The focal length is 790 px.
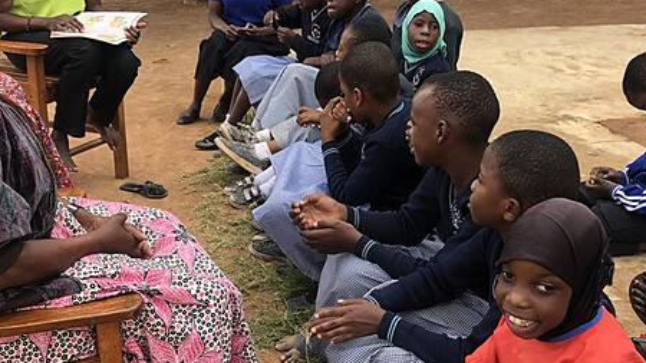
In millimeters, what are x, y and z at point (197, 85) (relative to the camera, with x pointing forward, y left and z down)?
(5316, 858, -658)

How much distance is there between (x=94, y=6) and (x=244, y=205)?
5.13ft

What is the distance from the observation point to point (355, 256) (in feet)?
8.81

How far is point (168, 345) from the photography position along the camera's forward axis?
1970 millimetres

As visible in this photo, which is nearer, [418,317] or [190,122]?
[418,317]

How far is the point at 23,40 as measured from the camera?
4.01 m

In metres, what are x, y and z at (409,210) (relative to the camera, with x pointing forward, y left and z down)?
(2.81, -0.30, 0.10)

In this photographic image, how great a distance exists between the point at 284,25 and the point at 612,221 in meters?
2.69

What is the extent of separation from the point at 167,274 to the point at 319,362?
960mm

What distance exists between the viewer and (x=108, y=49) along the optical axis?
4182 mm

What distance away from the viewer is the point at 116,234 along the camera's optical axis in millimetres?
1916

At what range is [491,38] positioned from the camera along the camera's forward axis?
22.9 ft

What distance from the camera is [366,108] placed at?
3.06m

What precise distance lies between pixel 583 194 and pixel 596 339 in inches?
27.4

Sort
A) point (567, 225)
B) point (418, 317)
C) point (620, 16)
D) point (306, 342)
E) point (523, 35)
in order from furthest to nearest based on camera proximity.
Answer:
point (620, 16) > point (523, 35) > point (306, 342) > point (418, 317) > point (567, 225)

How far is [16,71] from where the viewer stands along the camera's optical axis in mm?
4151

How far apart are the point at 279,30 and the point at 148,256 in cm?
320

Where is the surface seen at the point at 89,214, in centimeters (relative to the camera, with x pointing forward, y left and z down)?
(234, 71, 10)

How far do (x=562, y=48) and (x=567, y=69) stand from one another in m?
0.68

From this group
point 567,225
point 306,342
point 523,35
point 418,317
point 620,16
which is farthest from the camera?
point 620,16

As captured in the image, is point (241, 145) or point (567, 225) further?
point (241, 145)

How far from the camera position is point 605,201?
3414 mm

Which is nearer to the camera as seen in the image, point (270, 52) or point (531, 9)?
point (270, 52)
